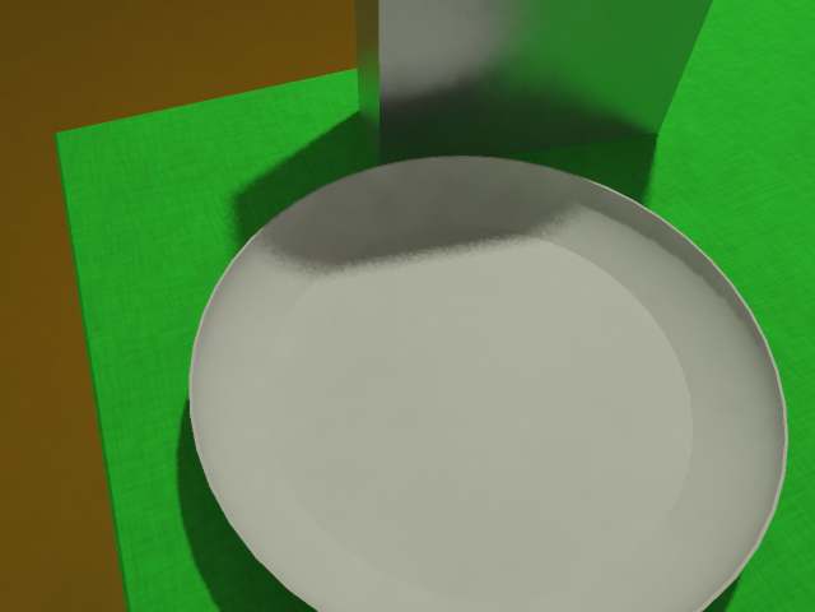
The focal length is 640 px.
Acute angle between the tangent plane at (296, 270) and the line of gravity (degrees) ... 56°
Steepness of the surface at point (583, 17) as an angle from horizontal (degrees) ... 90°
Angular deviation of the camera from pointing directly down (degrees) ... 38°
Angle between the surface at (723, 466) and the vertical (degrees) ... 55°
